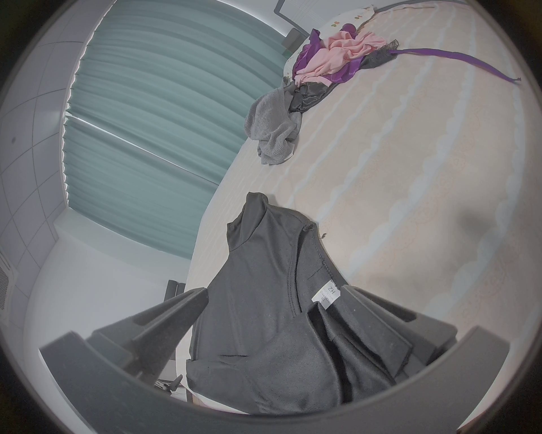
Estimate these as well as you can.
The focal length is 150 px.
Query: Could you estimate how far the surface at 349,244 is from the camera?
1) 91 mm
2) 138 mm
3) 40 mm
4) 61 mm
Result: 2)
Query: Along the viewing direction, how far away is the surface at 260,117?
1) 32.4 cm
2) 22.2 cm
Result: 1)
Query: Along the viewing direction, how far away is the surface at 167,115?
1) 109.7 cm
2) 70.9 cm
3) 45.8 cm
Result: 1)
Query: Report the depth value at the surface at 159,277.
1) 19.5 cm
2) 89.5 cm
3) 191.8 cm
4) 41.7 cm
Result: 3)
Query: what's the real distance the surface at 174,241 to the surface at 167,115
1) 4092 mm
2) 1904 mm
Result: 2)
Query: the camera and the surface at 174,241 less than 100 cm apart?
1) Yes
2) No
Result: 2)
